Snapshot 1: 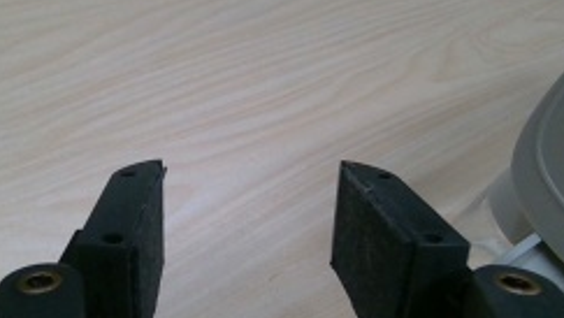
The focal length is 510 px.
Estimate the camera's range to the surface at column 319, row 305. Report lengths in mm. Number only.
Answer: 226
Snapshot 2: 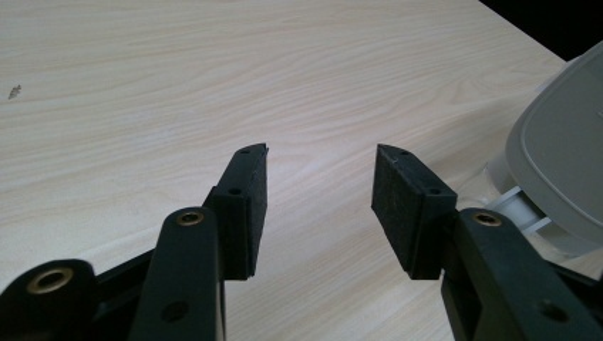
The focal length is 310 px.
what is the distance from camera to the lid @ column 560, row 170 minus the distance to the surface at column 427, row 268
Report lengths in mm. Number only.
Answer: 53
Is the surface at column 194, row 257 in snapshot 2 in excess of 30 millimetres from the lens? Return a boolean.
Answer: True
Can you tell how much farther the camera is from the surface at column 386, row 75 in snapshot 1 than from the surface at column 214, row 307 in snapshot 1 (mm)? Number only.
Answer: 142
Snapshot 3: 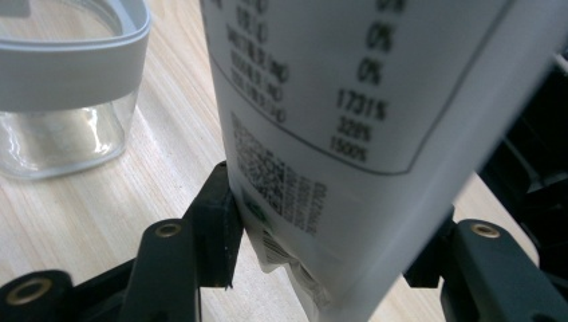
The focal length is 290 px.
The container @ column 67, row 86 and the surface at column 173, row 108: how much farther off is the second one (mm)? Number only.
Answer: 120
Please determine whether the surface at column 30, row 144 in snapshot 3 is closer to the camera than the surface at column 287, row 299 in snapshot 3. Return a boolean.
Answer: True
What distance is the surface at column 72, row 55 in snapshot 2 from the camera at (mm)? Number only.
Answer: 271
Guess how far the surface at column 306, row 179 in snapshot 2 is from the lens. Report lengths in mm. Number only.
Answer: 248
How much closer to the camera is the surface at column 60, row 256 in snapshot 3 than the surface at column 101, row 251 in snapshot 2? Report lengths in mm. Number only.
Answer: 31
